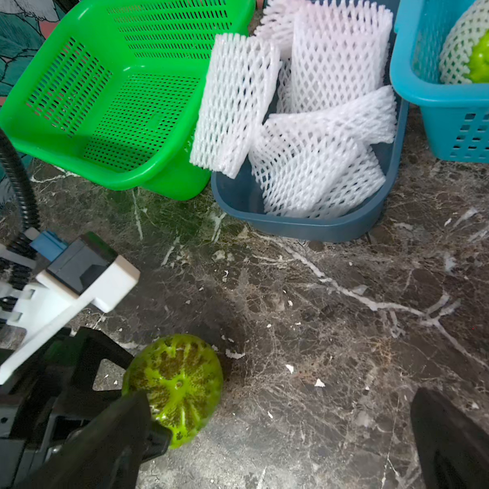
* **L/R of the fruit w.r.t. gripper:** left
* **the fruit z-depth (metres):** 0.205
